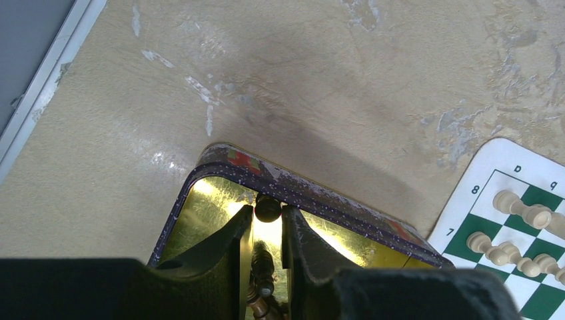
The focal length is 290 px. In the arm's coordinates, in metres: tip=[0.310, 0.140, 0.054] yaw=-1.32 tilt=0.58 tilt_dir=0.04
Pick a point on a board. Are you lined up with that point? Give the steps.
Board: at (507, 168)
Where the gripper would land: (271, 211)
Gap right in the picture ≈ 0.177 m
Gap up in the picture ≈ 0.006 m
Picture right, in the arm's axes = (cos(yaw), sin(yaw)) = (cos(-1.32), sin(-1.32)) = (0.248, -0.969)
Picture up, in the arm's axes = (-sin(yaw), cos(yaw)) = (0.969, 0.248)
Move = gap right · picture right + gap up · picture up = 0.177 · (0.248, -0.969) + 0.006 · (0.969, 0.248) = (0.050, -0.170) m
Target = tip + move = (0.310, 0.140) + (0.050, -0.170) = (0.360, -0.030) m
Length of the move = √(0.050² + (-0.170)²) = 0.177 m
Lined up (within 0.02 m)? 0.177 ≥ 0.02, so no
